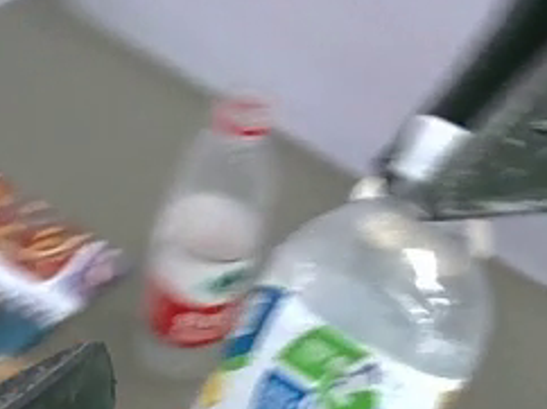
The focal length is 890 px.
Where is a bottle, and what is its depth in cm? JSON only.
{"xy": [211, 227], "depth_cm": 52.7}
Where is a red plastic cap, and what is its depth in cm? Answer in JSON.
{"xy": [245, 118], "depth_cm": 49.5}
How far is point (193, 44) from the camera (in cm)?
95.5
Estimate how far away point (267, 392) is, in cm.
23.7
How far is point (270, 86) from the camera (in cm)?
93.9
